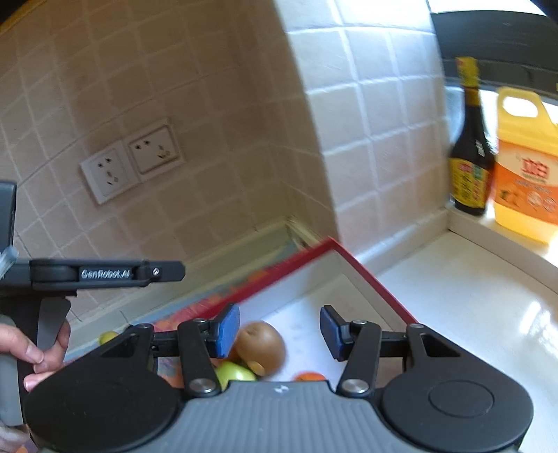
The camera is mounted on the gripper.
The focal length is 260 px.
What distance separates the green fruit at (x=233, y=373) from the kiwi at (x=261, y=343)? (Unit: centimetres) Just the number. 4.8
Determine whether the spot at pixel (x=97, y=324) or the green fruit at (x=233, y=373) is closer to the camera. green fruit at (x=233, y=373)
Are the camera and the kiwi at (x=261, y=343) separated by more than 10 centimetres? Yes
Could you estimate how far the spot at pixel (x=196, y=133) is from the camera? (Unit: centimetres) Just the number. 39.8
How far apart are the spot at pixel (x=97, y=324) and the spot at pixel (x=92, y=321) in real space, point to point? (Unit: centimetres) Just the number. 1.2
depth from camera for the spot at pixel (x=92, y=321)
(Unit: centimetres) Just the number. 43.8
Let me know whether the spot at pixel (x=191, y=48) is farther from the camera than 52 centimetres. No
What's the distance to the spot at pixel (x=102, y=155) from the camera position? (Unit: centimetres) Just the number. 34.2
